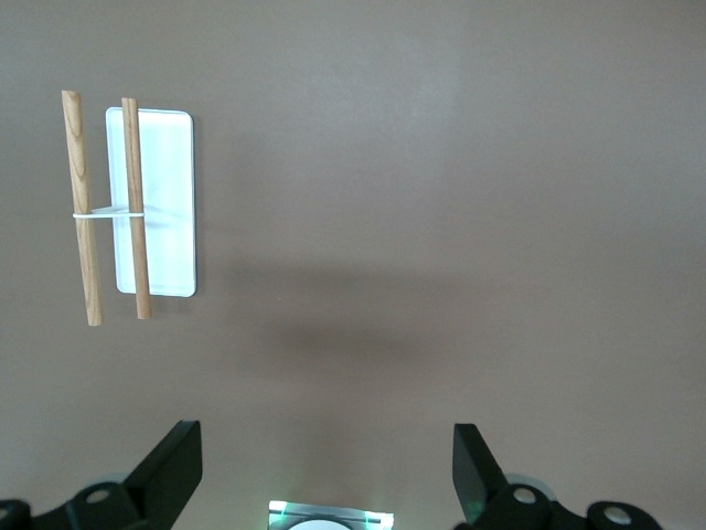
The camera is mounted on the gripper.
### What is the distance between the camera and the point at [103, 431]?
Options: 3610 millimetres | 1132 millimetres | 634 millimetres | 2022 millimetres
634 millimetres

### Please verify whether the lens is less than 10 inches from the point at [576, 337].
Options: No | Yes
No

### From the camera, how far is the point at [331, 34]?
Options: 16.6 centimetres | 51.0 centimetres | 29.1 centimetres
51.0 centimetres

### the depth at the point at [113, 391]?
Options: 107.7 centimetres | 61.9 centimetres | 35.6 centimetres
61.9 centimetres

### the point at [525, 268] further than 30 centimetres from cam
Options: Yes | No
Yes

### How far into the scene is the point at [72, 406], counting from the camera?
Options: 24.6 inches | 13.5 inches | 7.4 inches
24.6 inches

